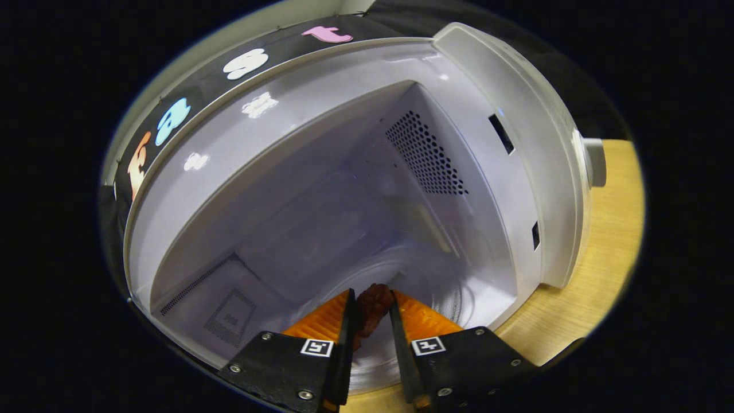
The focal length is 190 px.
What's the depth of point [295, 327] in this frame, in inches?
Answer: ~3.1 inches
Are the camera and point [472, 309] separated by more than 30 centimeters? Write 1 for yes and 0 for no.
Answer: 0
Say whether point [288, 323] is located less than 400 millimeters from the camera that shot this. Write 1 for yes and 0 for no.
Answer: 1
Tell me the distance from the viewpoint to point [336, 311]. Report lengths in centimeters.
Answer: ~10.5 centimeters
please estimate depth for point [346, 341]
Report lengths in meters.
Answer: ~0.073 meters
